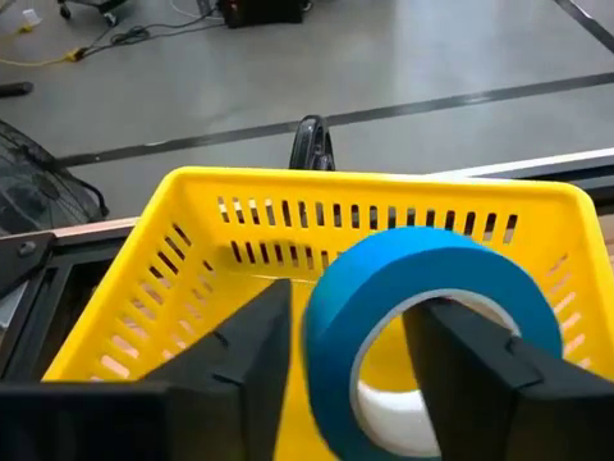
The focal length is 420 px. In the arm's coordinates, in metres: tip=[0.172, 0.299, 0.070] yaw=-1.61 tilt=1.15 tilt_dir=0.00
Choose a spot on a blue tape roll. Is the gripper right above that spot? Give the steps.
Blue tape roll: at (436, 261)
Where the gripper would land: (349, 306)
Error right in the image ≈ 0.018 m
Error up in the image ≈ -0.007 m (as if seen from straight overhead; perspective puts the point's pixel above the landing spot)
Image right, in the arm's axes = (cos(yaw), sin(yaw)) = (cos(-1.61), sin(-1.61)) = (-0.039, -0.999)
Image up, in the arm's axes = (-sin(yaw), cos(yaw)) = (0.999, -0.039)
Move = error right × image right + error up × image up = 0.018 × (-0.039, -0.999) + (-0.007) × (0.999, -0.039) = (-0.008, -0.018) m
Goal = tip + move = (0.172, 0.299) + (-0.008, -0.018) = (0.164, 0.281) m
Length of the move = √((-0.008)² + (-0.018)²) = 0.01970 m
Lined up (within 0.02 m)? 0.01970 < 0.02, so yes
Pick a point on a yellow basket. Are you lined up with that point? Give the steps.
Yellow basket: at (206, 204)
Where the gripper would land: (349, 306)
Error right in the image ≈ -0.057 m
Error up in the image ≈ 0.073 m
Image right, in the arm's axes = (cos(yaw), sin(yaw)) = (cos(-1.61), sin(-1.61)) = (-0.039, -0.999)
Image up, in the arm's axes = (-sin(yaw), cos(yaw)) = (0.999, -0.039)
Move = error right × image right + error up × image up = -0.057 × (-0.039, -0.999) + 0.073 × (0.999, -0.039) = (0.075, 0.054) m
Goal = tip + move = (0.172, 0.299) + (0.075, 0.054) = (0.247, 0.353) m
Length of the move = √(0.075² + 0.054²) = 0.092 m
Lined up (within 0.02 m)? 0.092 ≥ 0.02, so no
